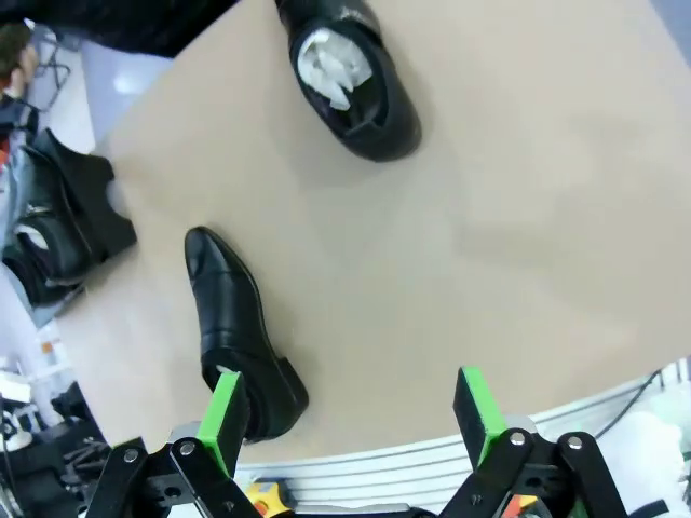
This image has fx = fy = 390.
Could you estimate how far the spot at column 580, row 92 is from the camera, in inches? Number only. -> 11.5
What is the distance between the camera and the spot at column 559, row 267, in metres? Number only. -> 0.332
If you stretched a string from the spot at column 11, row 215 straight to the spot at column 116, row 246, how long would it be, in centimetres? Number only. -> 21.6
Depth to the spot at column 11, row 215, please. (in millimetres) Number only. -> 470
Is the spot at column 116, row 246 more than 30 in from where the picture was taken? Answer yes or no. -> no
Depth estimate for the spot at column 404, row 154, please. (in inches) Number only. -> 14.7
